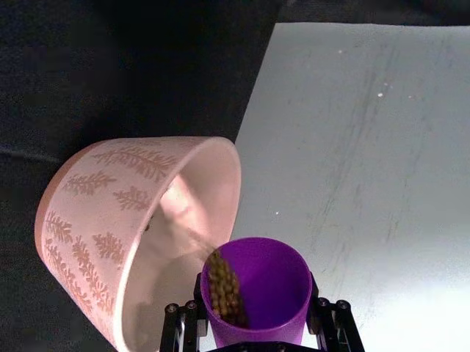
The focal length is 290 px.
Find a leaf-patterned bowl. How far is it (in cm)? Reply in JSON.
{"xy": [134, 212], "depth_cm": 11.8}
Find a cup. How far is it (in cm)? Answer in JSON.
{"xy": [273, 273], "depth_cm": 15.7}
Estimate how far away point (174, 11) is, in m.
0.213
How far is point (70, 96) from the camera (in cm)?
15.5
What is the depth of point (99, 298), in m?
0.121
